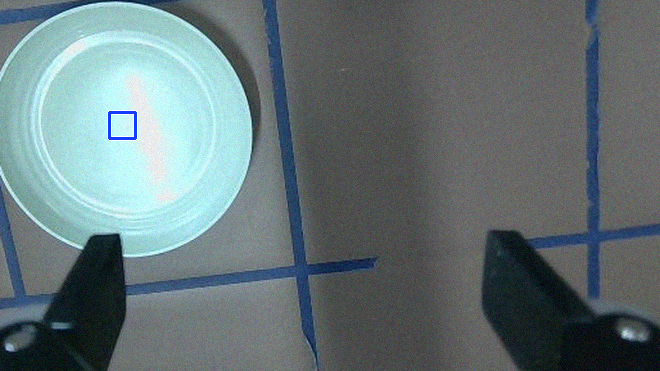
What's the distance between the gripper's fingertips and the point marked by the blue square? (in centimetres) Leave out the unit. 33.1
